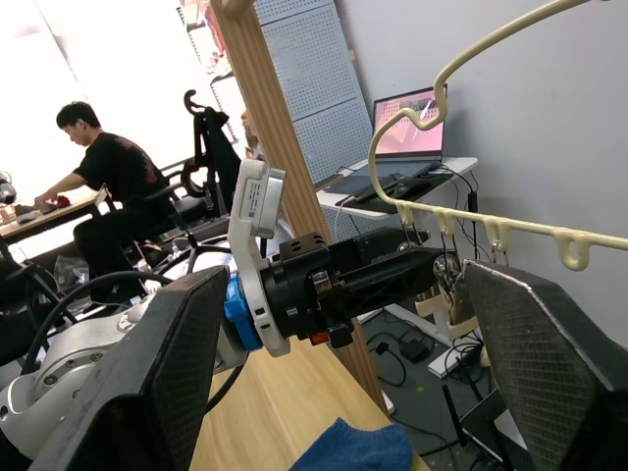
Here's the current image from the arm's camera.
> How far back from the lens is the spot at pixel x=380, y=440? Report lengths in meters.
Approximately 0.398 m.
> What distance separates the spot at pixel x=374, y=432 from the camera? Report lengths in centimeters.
40.9 cm or so.
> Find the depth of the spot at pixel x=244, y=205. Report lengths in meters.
Looks like 0.213 m.
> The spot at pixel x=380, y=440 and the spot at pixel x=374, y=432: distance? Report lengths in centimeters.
Somewhere around 1.2 cm.
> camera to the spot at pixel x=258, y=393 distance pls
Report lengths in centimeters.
54.2 cm from the camera.
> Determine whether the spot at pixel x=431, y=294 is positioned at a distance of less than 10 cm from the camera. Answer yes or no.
No.
